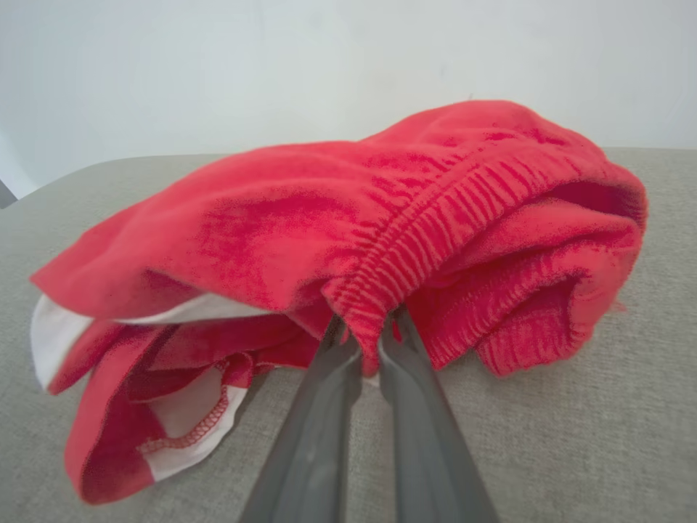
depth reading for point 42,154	35.2 inches
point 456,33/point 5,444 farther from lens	point 456,33
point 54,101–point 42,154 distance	7.8 inches
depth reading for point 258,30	19.8 inches
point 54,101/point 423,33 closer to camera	point 423,33
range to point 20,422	7.0 inches
